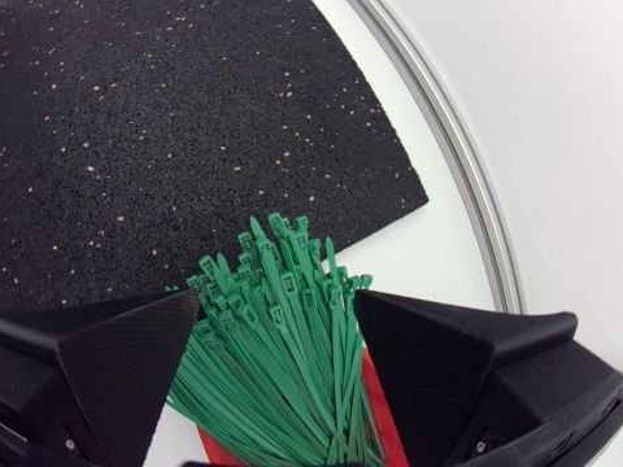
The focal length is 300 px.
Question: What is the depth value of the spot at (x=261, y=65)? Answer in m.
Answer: about 0.283 metres

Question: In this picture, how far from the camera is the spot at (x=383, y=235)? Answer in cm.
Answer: about 32.3 centimetres

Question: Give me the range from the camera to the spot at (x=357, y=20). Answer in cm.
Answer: about 36.5 centimetres

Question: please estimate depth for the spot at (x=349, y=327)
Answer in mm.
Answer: about 199 millimetres

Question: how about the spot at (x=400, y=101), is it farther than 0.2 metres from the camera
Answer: yep

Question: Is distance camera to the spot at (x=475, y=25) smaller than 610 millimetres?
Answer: yep

